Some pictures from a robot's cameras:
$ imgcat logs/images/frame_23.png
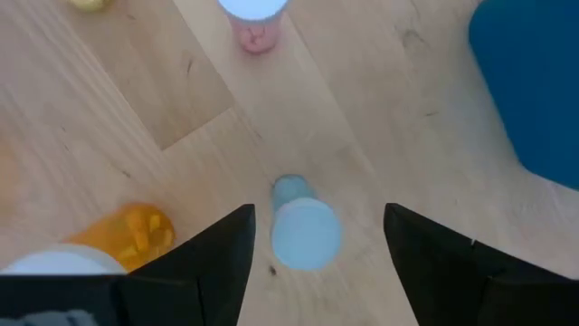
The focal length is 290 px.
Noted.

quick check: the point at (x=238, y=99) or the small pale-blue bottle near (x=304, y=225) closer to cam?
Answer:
small pale-blue bottle near (x=304, y=225)
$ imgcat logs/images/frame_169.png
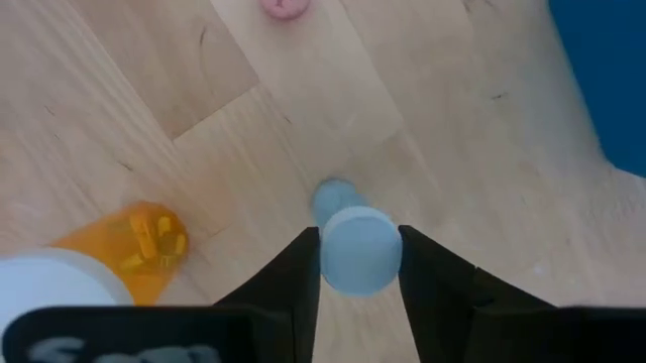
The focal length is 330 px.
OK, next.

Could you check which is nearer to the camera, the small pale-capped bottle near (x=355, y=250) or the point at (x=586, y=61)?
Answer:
small pale-capped bottle near (x=355, y=250)
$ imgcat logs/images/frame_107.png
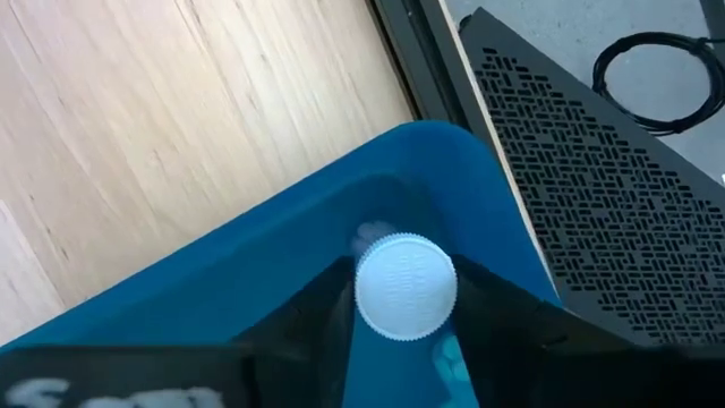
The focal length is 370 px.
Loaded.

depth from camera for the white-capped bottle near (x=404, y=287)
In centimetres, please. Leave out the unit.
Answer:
9.3
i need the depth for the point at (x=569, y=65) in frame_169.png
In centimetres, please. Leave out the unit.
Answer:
14.9
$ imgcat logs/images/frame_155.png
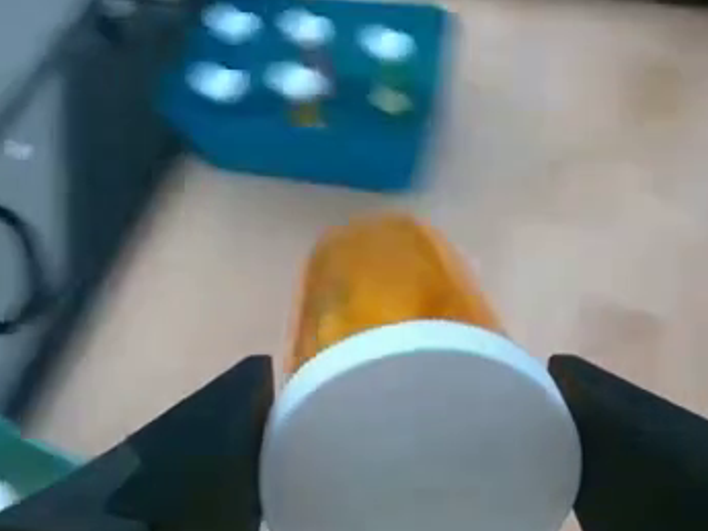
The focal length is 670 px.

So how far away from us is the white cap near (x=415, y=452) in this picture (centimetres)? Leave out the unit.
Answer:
8.9
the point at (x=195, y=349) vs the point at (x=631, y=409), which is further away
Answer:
point at (x=195, y=349)
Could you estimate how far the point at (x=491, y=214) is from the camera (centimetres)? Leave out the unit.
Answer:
43.5
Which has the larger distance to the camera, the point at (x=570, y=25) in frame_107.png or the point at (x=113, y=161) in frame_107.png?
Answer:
point at (x=570, y=25) in frame_107.png
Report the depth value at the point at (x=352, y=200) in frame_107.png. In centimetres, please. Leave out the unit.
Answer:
15.1
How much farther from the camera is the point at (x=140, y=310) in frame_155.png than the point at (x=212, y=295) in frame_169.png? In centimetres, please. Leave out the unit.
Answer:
27.0
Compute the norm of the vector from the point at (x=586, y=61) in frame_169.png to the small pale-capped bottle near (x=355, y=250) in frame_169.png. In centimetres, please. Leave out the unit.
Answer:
12.9
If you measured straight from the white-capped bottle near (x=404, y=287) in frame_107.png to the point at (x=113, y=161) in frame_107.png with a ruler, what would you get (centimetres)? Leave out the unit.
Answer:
12.5
